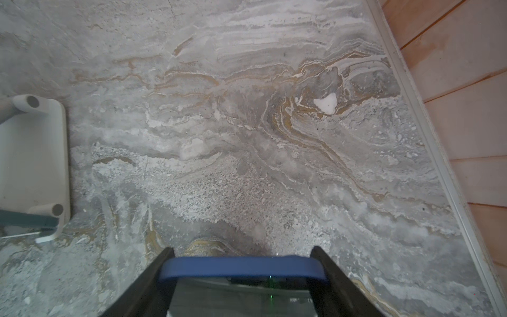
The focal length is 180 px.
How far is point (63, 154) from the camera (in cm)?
15.8
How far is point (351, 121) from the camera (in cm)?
16.5
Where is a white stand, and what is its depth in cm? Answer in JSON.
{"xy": [36, 164], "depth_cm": 15.5}
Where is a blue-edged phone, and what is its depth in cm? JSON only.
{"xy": [243, 267], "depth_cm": 7.0}
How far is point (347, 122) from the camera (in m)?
0.165
